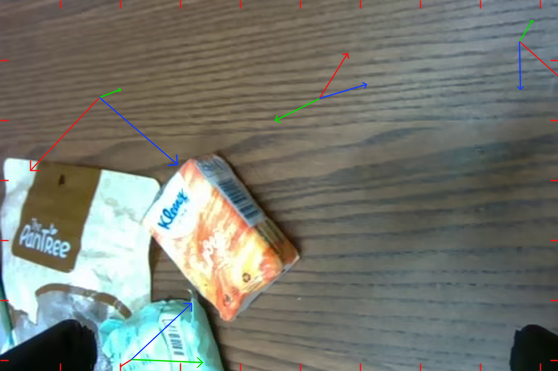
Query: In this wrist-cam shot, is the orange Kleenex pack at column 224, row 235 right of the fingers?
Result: No
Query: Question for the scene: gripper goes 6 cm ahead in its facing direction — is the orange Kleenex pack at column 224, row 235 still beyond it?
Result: Yes
